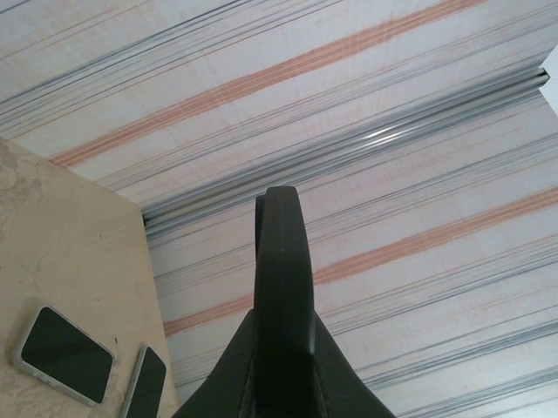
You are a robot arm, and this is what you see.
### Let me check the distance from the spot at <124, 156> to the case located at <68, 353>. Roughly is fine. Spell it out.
Thirty-two centimetres

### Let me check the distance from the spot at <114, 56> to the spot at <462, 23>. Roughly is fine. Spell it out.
Fifty-two centimetres

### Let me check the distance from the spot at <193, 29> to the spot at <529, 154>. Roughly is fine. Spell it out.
Seventy-two centimetres

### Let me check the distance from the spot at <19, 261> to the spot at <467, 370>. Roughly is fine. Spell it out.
Seventy-five centimetres

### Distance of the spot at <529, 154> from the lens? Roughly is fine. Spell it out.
Seventy-two centimetres

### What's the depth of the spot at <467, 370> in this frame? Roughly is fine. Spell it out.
Sixty-three centimetres

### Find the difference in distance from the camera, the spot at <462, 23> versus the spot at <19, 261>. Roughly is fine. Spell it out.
Twelve centimetres

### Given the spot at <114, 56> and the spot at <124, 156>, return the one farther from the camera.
The spot at <124, 156>

